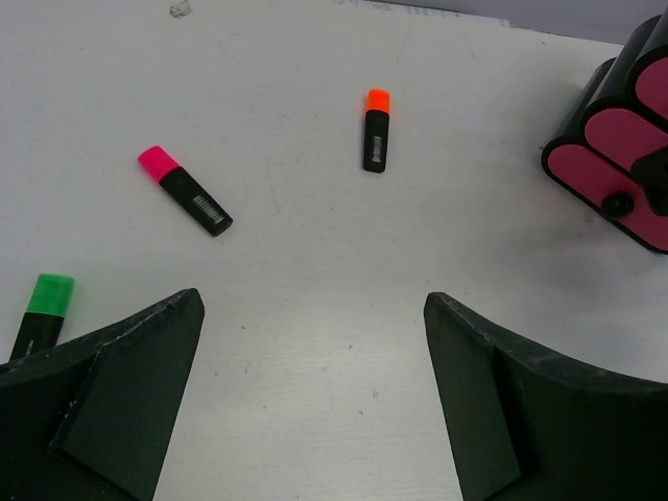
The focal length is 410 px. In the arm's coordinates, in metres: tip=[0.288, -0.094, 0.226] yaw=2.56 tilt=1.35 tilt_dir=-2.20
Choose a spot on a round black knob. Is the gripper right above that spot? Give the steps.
Round black knob: pixel (618, 206)
Going straight down, the gripper lands at: (262, 387)
Error right in the picture ≈ 0.364 m
Error up in the picture ≈ 0.194 m
Picture right, in the arm's axes = (cos(yaw), sin(yaw)) = (cos(2.56), sin(2.56)) = (-0.836, 0.549)
Picture up, in the arm's axes = (-sin(yaw), cos(yaw)) = (-0.549, -0.836)
Move = error right × picture right + error up × picture up = 0.364 × (-0.836, 0.549) + 0.194 × (-0.549, -0.836) = (-0.411, 0.038) m
New position = tip + move = (0.288, -0.094) + (-0.411, 0.038) = (-0.123, -0.056) m
Distance to move = √((-0.411)² + 0.038²) = 0.413 m
Lined up (within 0.02 m)? 0.413 ≥ 0.02, so no
